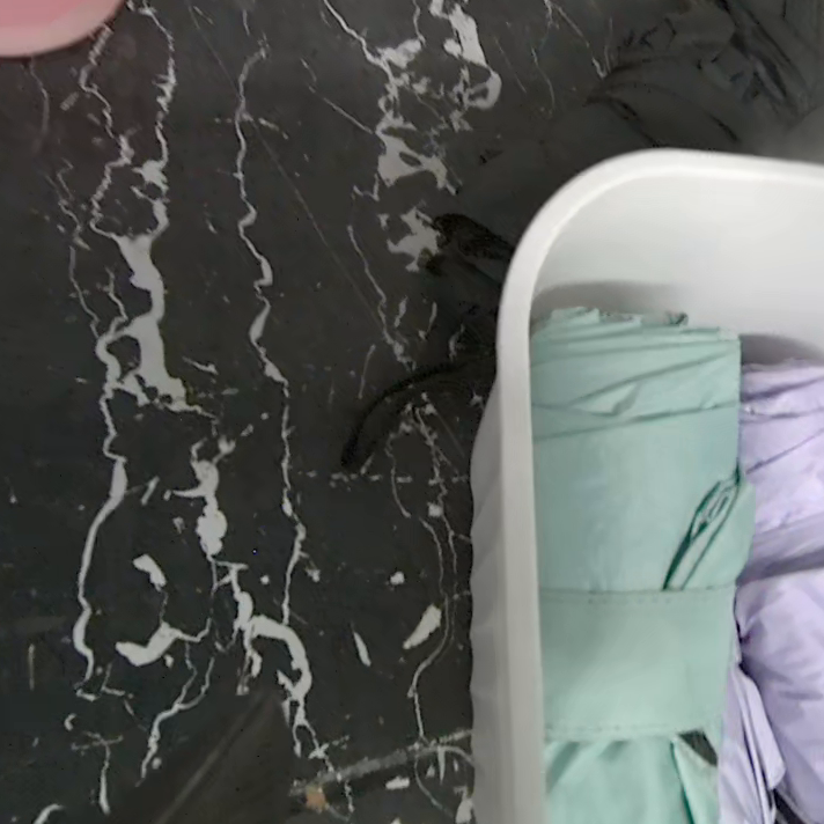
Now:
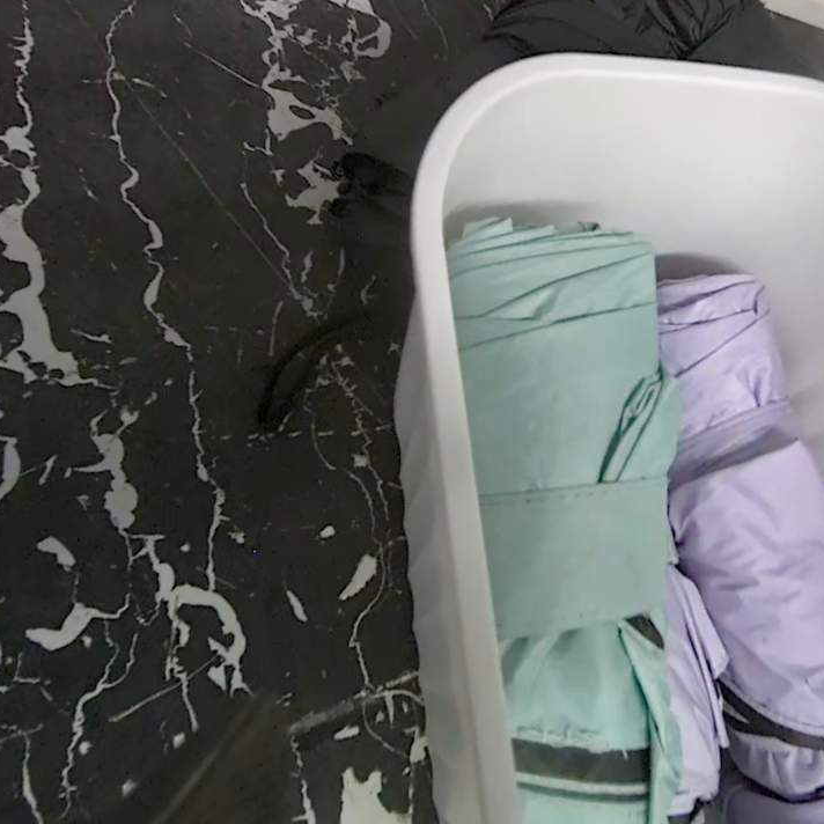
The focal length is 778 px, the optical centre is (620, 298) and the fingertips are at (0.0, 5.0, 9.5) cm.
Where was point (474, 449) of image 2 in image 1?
[539, 541]
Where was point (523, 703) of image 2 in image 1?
[566, 809]
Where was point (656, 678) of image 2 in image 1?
[706, 798]
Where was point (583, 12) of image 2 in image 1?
[690, 80]
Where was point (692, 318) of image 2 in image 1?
[776, 410]
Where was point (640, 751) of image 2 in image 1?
out of view
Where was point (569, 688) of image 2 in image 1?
[615, 799]
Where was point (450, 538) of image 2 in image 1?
[508, 624]
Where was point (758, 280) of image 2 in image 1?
out of view
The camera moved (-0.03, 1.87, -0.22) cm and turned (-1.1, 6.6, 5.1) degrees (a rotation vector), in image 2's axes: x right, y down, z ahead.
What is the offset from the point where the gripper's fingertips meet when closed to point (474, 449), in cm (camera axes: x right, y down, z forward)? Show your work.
Match in image 1: (539, 541)
Lens distortion: small, but non-square pixels can throw off triangulation
Depth: about 17.6 cm
Right of the camera: about -3.3 cm
Down from the camera: about 3.2 cm
Offset = (right, down, depth) - fingertips = (-3.3, 3.2, 17.6) - (0.0, 5.0, 9.5) = (-3.3, -1.8, 8.1) cm
Between the fingers? no
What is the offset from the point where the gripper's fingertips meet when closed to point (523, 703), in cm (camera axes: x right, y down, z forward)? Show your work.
Match in image 1: (566, 809)
Lens distortion: small
With the camera's turn undone = (566, 809) rotated by (1.1, -6.6, -5.1) degrees = (521, 800)
Shift in y = 800 - 703 = 97 px
Pixels from centre = 800 - 298 = 502 px
Depth = (focal length * move down - pixels from centre * move ahead) / shift = (778 * 1.87 - 502 * (-0.22)) / 97 = (1454.86 - (-110.44)) / 97 = 1565.3 / 97 = 16.1 cm
Right of the camera: about -2.0 cm
Down from the camera: about 7.8 cm
Offset = (right, down, depth) - fingertips = (-2.0, 7.8, 16.1) - (0.0, 5.0, 9.5) = (-2.0, 2.8, 6.6) cm
Between the fingers? no
